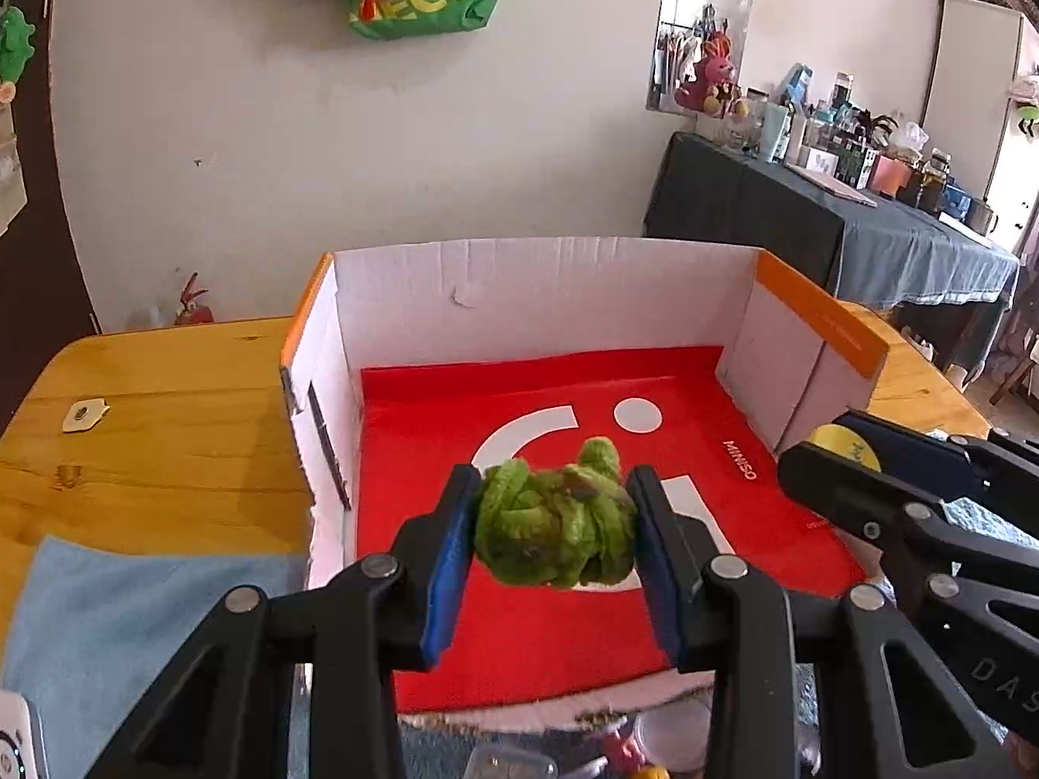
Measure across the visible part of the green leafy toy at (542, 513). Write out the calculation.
Actual span ≈ 3.4 cm
Edge pixels: (479, 513), (636, 513)
Apparent span = 636 - 479 = 157 px
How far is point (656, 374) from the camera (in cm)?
32.5
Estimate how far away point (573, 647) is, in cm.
17.8
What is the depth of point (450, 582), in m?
0.080
